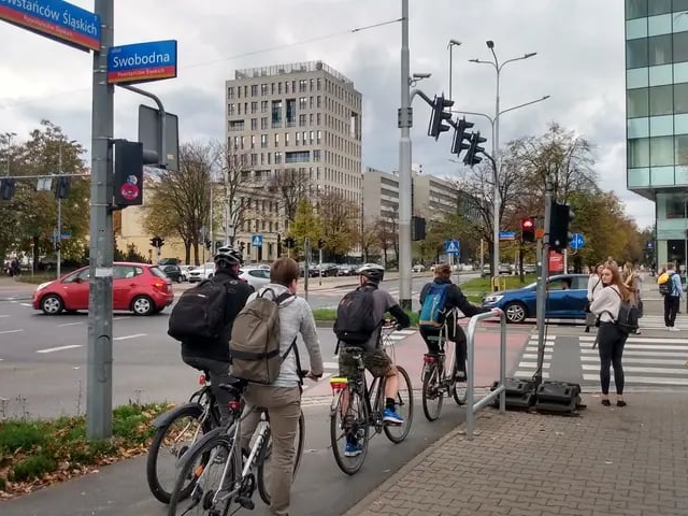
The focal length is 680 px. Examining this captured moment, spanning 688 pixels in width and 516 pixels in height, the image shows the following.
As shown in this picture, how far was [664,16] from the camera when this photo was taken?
4691 cm

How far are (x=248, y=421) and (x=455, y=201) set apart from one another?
42512mm

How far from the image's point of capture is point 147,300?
21.7 meters

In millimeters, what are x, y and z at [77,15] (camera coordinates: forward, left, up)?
(5618, 2200, 2004)

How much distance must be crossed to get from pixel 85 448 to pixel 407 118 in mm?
15267

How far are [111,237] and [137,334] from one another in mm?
11166

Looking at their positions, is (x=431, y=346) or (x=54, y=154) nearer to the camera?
(x=431, y=346)

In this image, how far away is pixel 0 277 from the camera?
5830 centimetres

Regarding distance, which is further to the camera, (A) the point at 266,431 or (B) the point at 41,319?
(B) the point at 41,319

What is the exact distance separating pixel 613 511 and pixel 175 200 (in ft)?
202

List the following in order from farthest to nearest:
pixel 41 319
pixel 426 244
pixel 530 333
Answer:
pixel 426 244 > pixel 41 319 > pixel 530 333

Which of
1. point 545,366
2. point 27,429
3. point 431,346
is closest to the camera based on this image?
point 27,429

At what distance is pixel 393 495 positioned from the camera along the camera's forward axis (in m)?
4.76

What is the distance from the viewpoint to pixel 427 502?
4598 mm

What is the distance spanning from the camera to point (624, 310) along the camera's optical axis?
8000 millimetres

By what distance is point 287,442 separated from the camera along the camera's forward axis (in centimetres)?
420

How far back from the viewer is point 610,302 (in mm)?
7998

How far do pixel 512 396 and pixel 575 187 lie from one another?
121ft

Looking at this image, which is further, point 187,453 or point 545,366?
point 545,366

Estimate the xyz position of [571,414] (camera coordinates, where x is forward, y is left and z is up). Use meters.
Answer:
(7.55, -2.50, -1.72)

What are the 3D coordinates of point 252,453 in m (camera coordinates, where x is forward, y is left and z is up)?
(4.21, 0.57, -1.21)

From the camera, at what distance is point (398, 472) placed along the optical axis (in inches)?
209

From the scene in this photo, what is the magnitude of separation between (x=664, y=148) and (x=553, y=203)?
44.1 m
